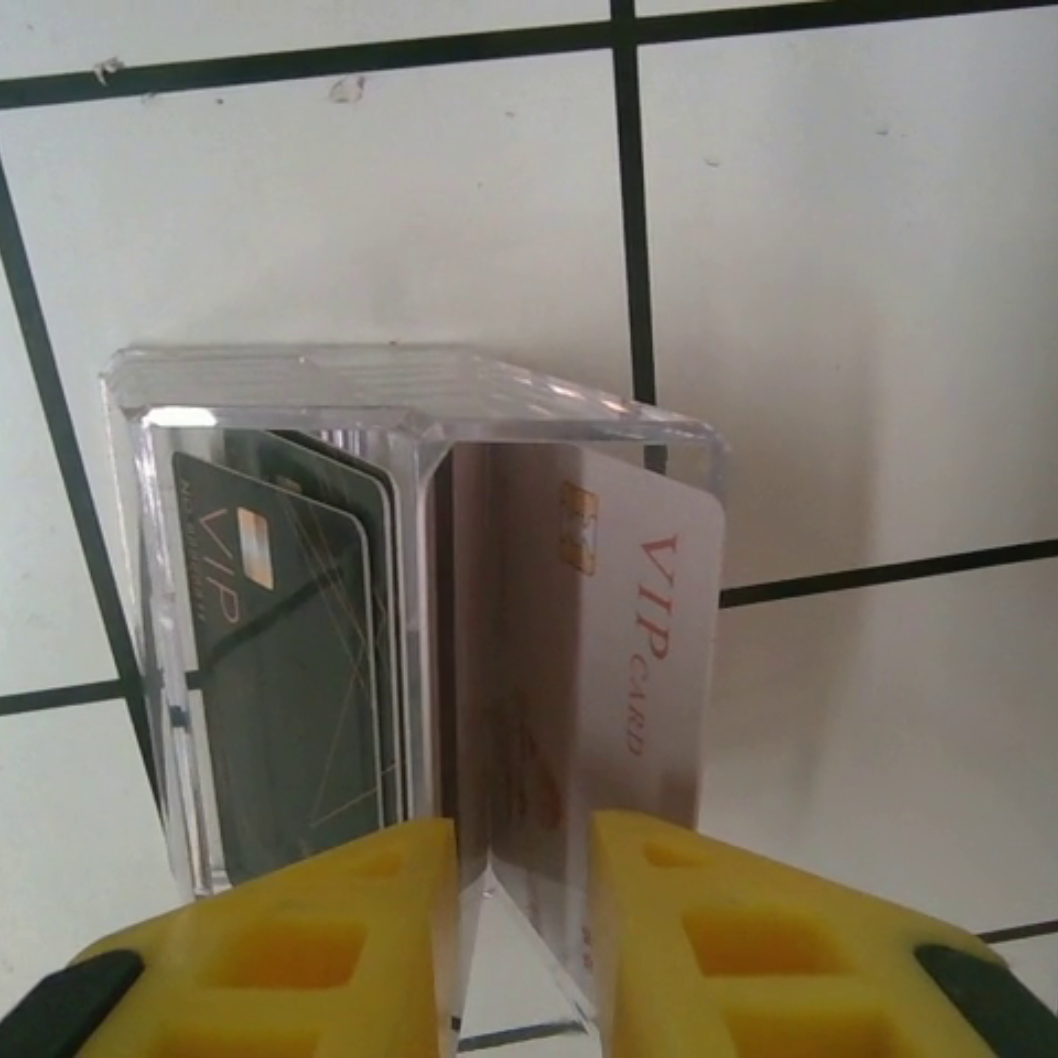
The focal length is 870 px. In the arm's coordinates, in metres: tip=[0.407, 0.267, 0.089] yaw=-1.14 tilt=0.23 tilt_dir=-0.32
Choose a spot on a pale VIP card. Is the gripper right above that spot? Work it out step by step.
Pale VIP card: pixel (627, 640)
Going straight down, the gripper lands at: (468, 656)
Offset right in the image ~ 0.017 m
Offset up in the image ~ 0.015 m
Image right, in the arm's axes = (cos(yaw), sin(yaw)) = (cos(-1.14), sin(-1.14)) = (0.418, -0.909)
Image up, in the arm's axes = (-sin(yaw), cos(yaw)) = (0.909, 0.418)
Move = offset right * image right + offset up * image up = 0.017 * (0.418, -0.909) + 0.015 * (0.909, 0.418) = (0.021, -0.009) m
Goal = tip + move = (0.407, 0.267) + (0.021, -0.009) = (0.428, 0.258) m
Distance to move = sqrt(0.021**2 + (-0.009)**2) = 0.023 m
Lined up (within 0.02 m)? 0.023 >= 0.02, so no
